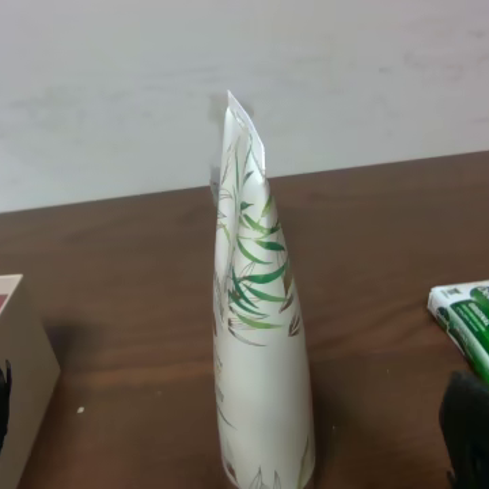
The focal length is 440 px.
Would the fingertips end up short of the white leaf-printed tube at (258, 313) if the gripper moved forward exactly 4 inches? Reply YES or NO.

NO.

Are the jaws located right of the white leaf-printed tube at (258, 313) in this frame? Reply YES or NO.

NO.

